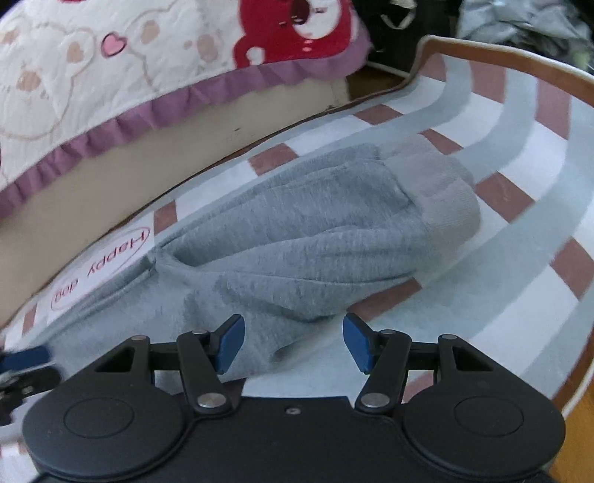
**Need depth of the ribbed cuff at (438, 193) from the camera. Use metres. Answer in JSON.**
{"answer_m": 0.181}

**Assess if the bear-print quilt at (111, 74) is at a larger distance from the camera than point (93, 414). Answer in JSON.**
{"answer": true}

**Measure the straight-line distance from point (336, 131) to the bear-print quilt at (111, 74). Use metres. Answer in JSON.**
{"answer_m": 0.354}

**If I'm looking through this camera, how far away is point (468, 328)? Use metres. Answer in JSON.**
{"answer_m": 0.183}

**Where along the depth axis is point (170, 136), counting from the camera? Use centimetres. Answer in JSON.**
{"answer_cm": 37.7}

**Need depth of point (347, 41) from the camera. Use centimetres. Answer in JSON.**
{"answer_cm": 33.0}

